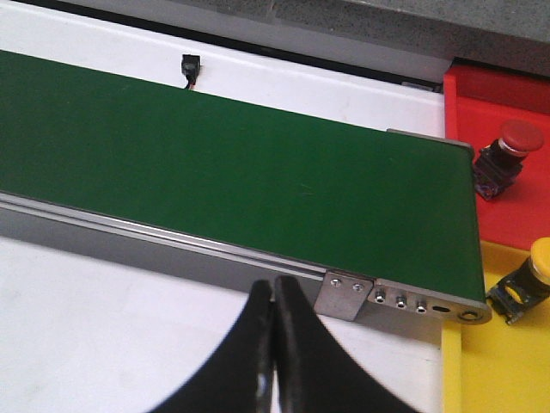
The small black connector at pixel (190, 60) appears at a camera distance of 51 centimetres.
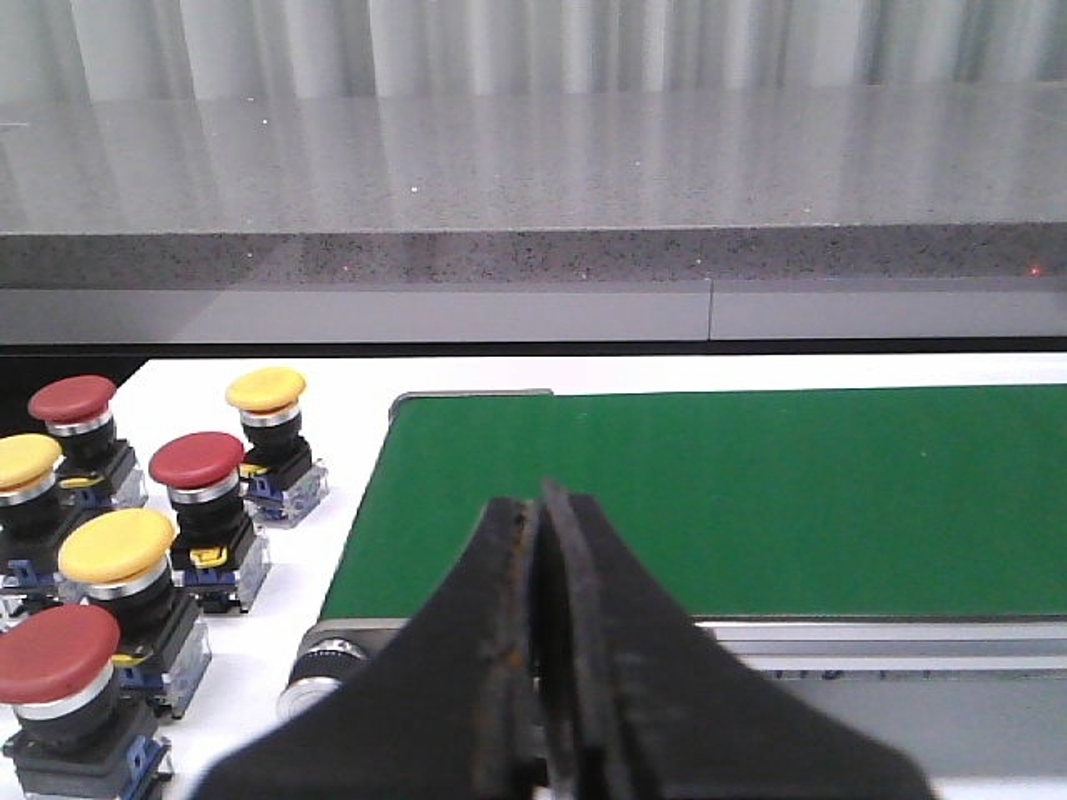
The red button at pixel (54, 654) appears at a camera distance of 25 centimetres.
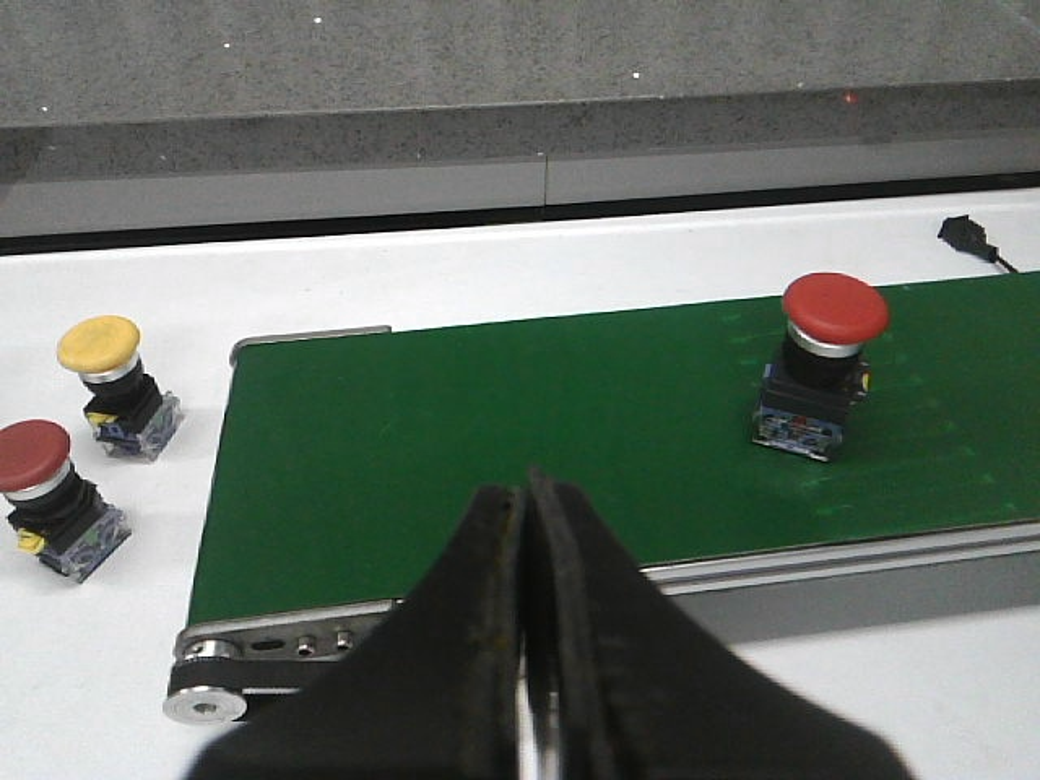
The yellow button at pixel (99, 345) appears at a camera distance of 39 centimetres.
